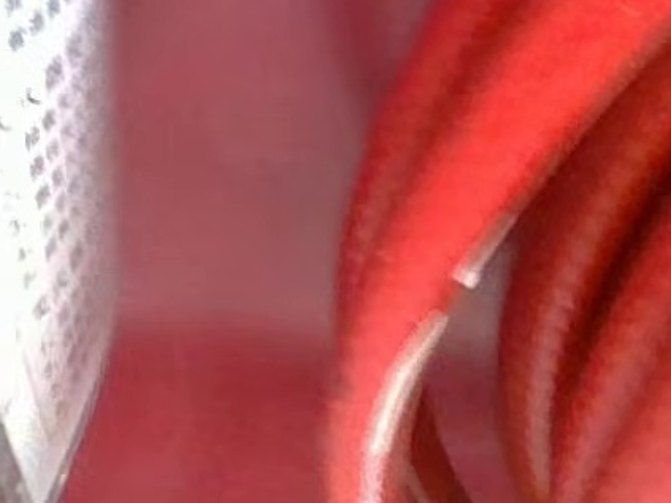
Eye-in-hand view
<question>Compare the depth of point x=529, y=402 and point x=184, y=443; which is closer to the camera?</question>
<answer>Point x=529, y=402.</answer>
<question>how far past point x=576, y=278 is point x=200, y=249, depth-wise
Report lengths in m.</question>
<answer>~0.129 m.</answer>
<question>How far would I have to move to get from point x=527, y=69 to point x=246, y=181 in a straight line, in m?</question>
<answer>~0.156 m.</answer>
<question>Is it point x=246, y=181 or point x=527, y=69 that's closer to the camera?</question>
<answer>Point x=527, y=69.</answer>
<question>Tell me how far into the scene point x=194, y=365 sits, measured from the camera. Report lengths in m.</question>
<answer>~0.377 m.</answer>
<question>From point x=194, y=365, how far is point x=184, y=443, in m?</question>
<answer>~0.054 m.</answer>
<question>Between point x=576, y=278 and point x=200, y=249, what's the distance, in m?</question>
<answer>~0.157 m.</answer>
